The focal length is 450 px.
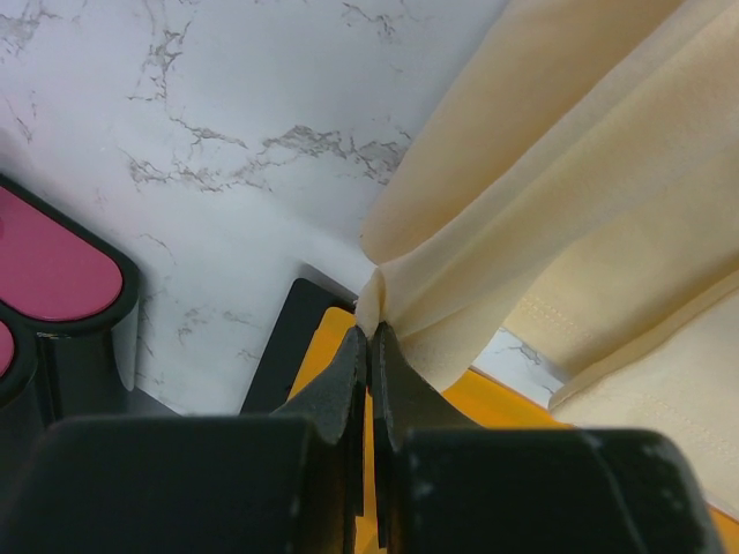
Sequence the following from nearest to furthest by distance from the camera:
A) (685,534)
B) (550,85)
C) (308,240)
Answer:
(685,534)
(550,85)
(308,240)

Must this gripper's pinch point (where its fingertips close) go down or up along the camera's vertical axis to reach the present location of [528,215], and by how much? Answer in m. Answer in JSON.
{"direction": "up", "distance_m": 0.037}

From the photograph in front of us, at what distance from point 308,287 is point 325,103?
0.078 m

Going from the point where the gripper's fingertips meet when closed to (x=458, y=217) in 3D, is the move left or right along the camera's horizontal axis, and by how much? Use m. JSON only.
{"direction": "right", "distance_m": 0.025}

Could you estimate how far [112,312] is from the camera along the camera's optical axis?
0.226 metres

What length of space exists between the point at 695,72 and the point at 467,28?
2.35 inches

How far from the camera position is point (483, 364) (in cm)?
19.5

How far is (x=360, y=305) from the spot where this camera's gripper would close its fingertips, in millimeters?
12

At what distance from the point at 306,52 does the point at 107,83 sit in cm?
10.0

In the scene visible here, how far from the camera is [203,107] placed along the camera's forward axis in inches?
7.07

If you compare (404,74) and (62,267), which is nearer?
(404,74)

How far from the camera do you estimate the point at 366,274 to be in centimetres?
19.3

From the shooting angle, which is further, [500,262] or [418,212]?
[418,212]

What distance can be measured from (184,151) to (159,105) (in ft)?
0.066

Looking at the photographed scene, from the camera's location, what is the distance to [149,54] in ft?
0.578

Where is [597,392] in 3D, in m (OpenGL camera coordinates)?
(0.079, -0.041, -0.161)

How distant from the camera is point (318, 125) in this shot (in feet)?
0.540

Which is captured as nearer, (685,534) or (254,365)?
(685,534)

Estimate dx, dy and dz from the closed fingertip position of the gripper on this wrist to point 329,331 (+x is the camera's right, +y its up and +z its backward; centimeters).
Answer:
(-1.9, -0.5, -5.4)

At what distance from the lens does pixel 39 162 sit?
23.8 centimetres

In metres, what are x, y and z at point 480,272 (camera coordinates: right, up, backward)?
(0.031, 0.002, -0.135)

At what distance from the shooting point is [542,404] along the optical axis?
19.4cm

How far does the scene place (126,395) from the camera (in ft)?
0.983

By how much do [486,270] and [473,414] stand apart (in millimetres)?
100

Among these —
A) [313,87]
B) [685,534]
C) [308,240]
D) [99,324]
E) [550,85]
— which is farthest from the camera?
[99,324]

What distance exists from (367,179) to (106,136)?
133 mm

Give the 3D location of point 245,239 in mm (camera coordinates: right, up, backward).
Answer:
(-61, 18, -210)
